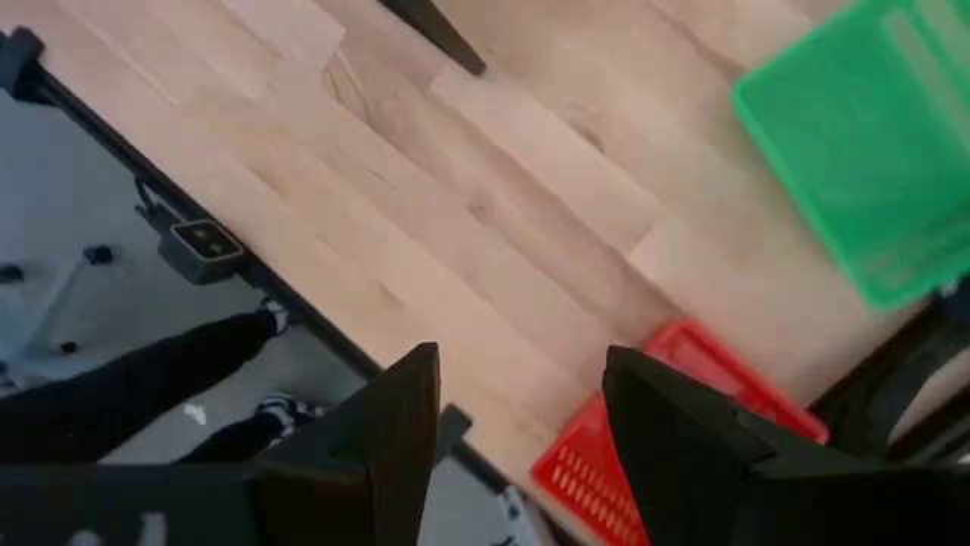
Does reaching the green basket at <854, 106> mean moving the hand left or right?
right
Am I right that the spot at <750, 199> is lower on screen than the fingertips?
no
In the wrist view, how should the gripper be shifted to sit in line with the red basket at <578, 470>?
right by 2.5 inches, then down by 8.2 inches
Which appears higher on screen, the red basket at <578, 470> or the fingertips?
the fingertips
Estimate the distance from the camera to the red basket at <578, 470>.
approximately 14.4 inches
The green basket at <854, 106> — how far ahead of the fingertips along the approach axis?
approximately 9.0 inches
